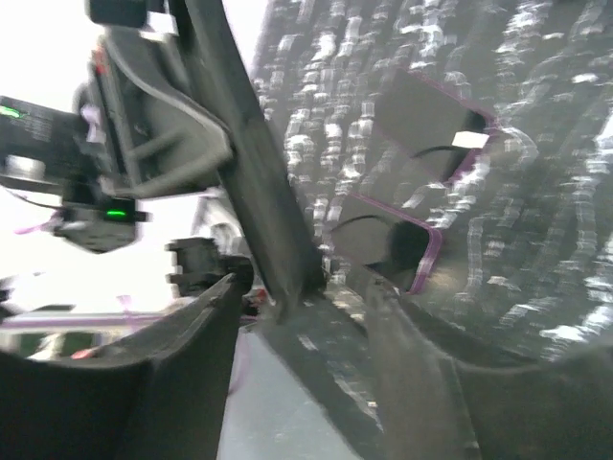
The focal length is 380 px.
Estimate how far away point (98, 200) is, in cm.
31.4
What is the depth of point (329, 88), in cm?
52.6
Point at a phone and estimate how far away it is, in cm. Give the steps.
Location: (442, 133)
Edges: (409, 155), (449, 95)
Size in pixels = sqrt((449 - 409)^2 + (155 - 95)^2) = 72 px
True size: about 6.9 cm
Distance = focal length * true size / size in pixels = 380 * 6.9 / 72 = 36.4 cm
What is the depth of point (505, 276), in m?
0.305
